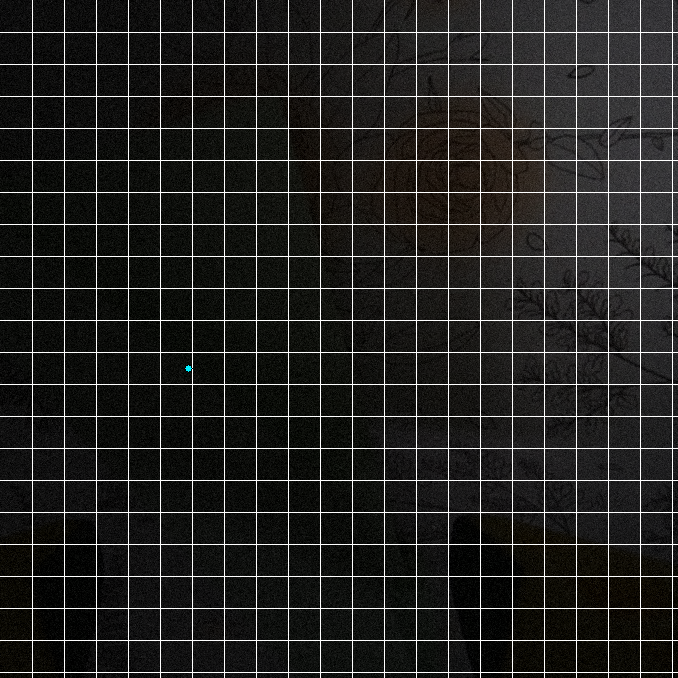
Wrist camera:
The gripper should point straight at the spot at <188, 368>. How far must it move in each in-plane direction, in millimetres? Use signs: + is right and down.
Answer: -17, -19
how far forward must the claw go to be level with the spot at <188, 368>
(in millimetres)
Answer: 26
